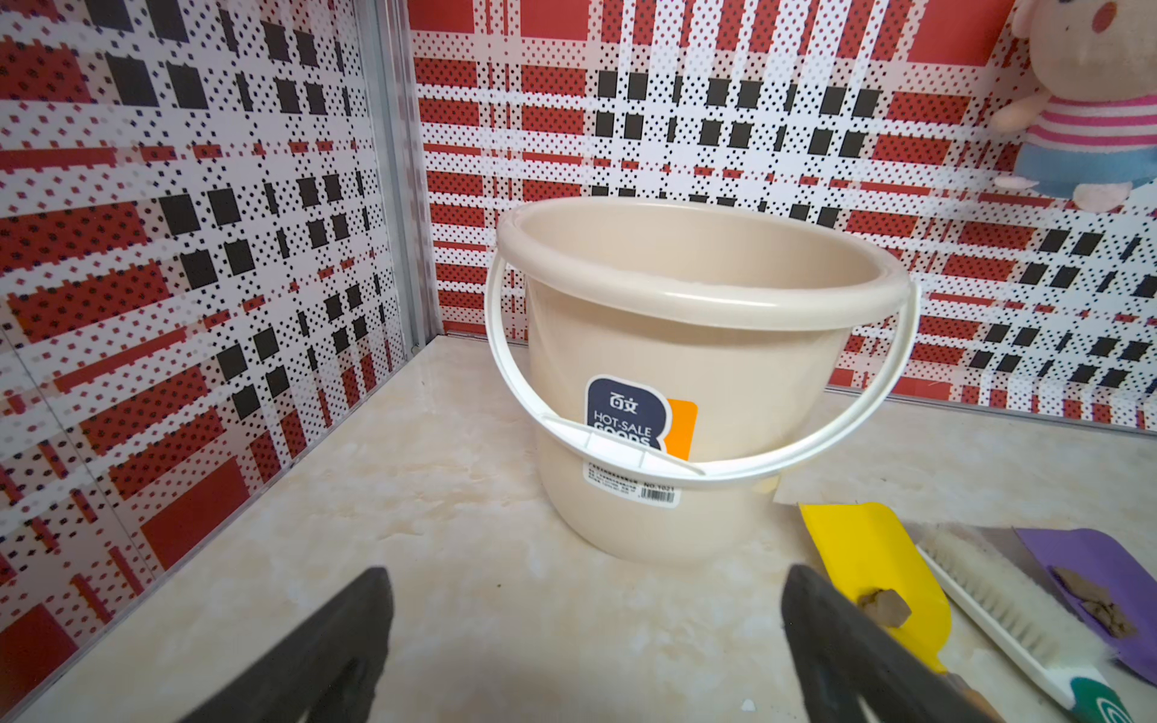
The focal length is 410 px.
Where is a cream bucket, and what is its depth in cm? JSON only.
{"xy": [689, 376], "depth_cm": 16.8}
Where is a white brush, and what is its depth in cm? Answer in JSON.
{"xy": [1003, 600], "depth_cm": 23.8}
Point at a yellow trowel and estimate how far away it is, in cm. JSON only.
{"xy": [877, 563], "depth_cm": 26.2}
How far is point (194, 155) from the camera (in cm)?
26.0
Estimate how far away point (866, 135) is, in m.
0.403
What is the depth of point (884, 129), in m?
0.398
